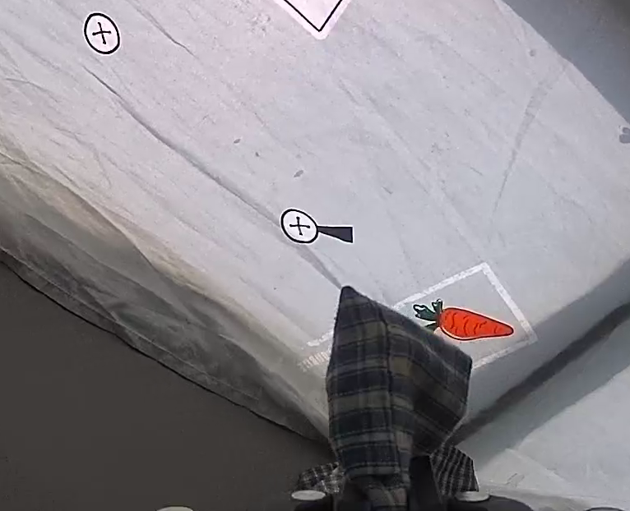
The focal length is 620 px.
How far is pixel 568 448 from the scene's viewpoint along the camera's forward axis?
0.493 m

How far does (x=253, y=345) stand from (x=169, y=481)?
136 mm

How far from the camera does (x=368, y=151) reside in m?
0.378

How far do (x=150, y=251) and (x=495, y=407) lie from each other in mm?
303

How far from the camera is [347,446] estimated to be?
12.3 centimetres

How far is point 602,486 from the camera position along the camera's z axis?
20.38 inches

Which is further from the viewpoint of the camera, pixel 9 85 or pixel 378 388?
pixel 9 85

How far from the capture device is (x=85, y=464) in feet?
1.207

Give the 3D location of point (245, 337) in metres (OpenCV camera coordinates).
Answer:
(-0.057, 0.065, 0.492)

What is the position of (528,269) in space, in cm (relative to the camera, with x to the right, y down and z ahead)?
(14.6, 0.8, 40.2)

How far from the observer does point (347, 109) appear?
36.4 centimetres

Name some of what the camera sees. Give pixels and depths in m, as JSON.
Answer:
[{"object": "pale printed floor sheet", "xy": [230, 56], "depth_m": 0.358}]

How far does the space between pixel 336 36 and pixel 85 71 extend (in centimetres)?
17.1

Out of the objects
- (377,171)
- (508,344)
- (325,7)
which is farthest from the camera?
(508,344)

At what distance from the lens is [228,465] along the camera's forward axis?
1.431ft

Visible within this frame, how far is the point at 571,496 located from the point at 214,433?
355 millimetres

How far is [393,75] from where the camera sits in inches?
13.62

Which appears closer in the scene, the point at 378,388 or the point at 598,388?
the point at 378,388
